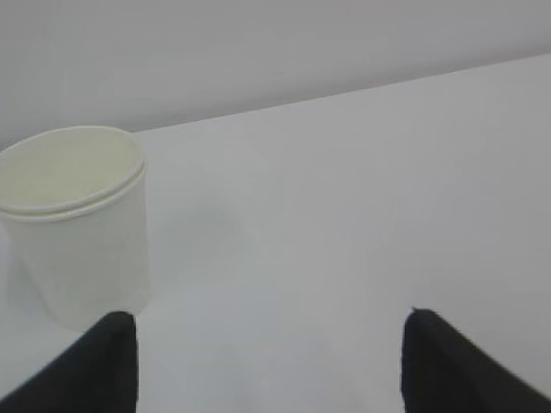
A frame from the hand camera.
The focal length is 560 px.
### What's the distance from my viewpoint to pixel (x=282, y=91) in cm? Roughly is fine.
50 cm

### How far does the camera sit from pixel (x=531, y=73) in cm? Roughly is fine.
51 cm

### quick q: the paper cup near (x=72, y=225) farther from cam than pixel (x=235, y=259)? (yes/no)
no

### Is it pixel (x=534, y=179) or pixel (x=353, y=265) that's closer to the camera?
pixel (x=353, y=265)

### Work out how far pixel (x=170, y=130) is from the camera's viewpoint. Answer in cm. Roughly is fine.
46 cm

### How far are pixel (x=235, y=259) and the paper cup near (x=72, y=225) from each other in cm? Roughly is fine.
11 cm

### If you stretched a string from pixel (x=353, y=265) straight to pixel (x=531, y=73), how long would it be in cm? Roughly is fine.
31 cm

